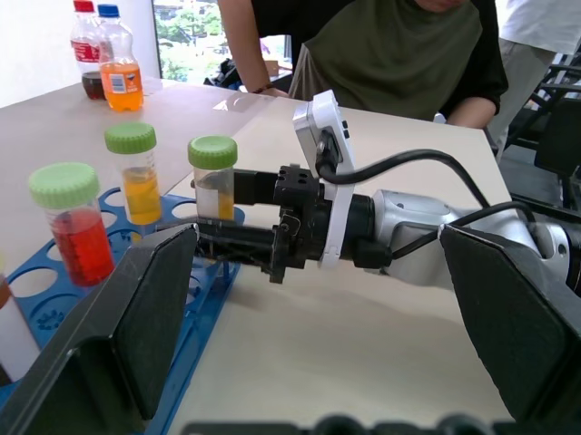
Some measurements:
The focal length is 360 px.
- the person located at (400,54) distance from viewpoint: 79 centimeters.
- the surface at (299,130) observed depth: 21 centimeters.
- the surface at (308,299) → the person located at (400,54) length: 69 centimeters.
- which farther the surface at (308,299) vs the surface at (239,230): The surface at (308,299).
